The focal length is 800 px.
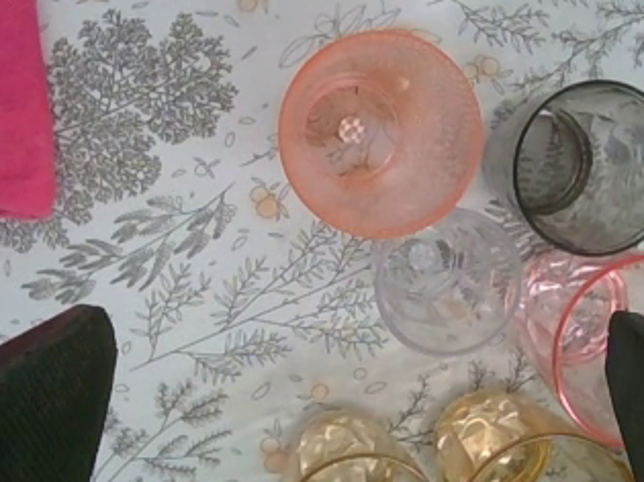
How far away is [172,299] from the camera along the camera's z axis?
1.304ft

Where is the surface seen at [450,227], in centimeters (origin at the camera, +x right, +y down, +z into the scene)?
(6.2, -0.7, 38.7)

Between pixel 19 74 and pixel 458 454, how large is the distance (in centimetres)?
25.9

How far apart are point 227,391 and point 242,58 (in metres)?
0.17

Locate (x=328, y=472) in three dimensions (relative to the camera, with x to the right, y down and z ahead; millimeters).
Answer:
(3, 117, 405)

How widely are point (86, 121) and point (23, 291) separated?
0.287 feet

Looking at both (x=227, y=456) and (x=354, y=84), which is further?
(x=227, y=456)

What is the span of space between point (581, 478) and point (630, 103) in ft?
0.59

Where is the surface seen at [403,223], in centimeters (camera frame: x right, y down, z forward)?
(3.2, -0.7, 31.3)

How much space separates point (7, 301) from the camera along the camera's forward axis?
391 millimetres

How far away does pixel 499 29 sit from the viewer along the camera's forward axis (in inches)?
15.43

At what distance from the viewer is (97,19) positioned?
0.37 m

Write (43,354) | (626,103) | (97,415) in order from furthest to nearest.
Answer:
(626,103) → (97,415) → (43,354)

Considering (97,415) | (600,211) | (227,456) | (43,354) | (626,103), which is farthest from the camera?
(227,456)

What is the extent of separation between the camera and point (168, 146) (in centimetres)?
38.6

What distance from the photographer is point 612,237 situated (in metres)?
0.34

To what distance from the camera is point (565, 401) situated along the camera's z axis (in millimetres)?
331

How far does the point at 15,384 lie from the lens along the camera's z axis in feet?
0.36

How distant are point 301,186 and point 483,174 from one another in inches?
5.31

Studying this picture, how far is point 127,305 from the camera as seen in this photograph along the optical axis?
0.40 meters

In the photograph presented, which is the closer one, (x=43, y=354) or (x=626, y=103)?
(x=43, y=354)

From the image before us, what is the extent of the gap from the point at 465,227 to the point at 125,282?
16.7cm

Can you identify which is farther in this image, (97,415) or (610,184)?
(610,184)
